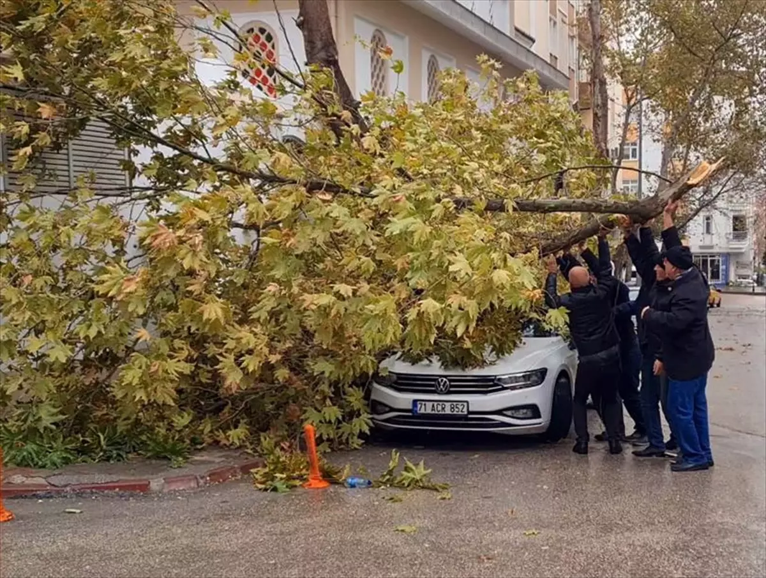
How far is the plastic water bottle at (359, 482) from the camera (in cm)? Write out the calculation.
Endpoints: (344, 482), (372, 482)
Physical size ≈ 23.4 cm
Apparent size = 372 − 344 = 28 px
Focal length ≈ 880 px
Distance from the camera = focal length × physical size ÷ apparent size = 880 × 23.4 ÷ 28 = 735.4 cm
